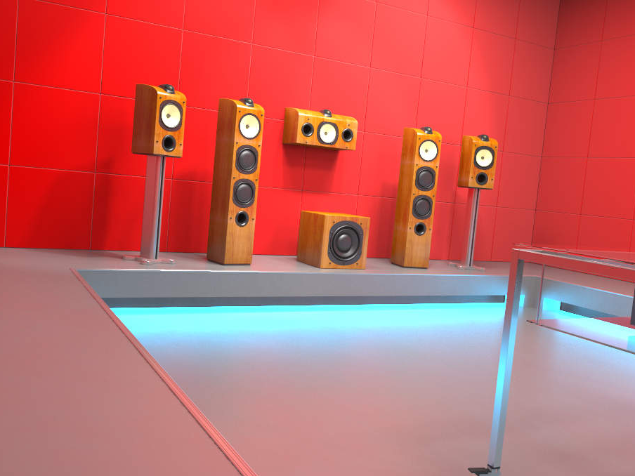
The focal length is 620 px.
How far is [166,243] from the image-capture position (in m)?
4.24

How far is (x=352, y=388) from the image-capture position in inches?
98.8

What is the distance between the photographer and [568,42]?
566cm

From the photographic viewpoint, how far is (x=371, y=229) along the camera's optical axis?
5.04m

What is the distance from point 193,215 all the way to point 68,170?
0.86 m

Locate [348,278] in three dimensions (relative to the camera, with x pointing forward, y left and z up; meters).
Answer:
(4.05, -0.20, -0.26)

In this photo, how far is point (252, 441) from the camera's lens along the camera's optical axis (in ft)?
6.26

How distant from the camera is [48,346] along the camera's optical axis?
1837 millimetres

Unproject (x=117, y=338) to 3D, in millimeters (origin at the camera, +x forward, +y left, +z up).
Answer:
(2001, 644, -323)

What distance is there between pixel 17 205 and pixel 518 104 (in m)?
4.23

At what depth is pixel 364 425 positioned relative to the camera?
2133 millimetres

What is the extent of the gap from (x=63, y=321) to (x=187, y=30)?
2.61 meters

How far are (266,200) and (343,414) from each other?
2.56m

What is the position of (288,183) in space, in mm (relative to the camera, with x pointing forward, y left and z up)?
(4633, 218, 406)

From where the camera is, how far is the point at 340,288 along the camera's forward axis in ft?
13.2

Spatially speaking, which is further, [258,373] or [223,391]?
[258,373]

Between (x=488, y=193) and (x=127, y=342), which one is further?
(x=488, y=193)

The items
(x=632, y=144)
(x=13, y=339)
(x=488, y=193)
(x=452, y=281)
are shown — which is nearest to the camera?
(x=13, y=339)

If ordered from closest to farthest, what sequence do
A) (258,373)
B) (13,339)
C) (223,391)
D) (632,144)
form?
1. (13,339)
2. (223,391)
3. (258,373)
4. (632,144)

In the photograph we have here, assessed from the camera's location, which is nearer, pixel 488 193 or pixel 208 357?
pixel 208 357

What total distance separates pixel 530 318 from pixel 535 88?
2.39m

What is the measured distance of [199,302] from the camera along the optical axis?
378 centimetres

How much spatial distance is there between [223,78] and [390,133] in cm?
146
